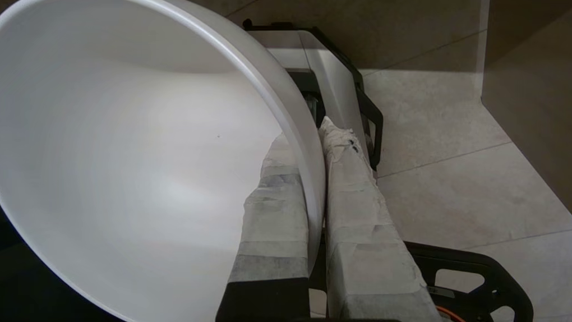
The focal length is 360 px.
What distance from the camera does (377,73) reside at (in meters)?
1.060

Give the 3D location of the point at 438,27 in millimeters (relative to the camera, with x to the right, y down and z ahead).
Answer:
(414, -362, 965)

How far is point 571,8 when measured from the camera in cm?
48.3

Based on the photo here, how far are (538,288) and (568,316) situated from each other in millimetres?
159

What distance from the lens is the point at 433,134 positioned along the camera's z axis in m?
1.092

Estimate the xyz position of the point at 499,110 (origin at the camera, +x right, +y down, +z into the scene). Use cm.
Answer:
(48.7, -11.5, 81.5)

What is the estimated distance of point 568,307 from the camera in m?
1.224

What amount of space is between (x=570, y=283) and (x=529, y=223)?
27.0cm

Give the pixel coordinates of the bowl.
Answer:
(107, 156)

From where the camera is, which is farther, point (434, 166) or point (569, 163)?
point (434, 166)

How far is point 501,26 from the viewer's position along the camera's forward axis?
0.801 meters

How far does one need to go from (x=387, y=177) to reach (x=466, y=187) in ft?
0.797

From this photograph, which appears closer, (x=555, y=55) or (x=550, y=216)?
(x=555, y=55)

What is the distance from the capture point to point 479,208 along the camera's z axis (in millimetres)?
1152

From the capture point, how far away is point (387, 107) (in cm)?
109.2

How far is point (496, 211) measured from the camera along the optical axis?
44.89 inches

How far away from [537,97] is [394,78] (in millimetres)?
486

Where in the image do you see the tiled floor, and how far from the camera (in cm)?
(460, 178), 112.6 cm
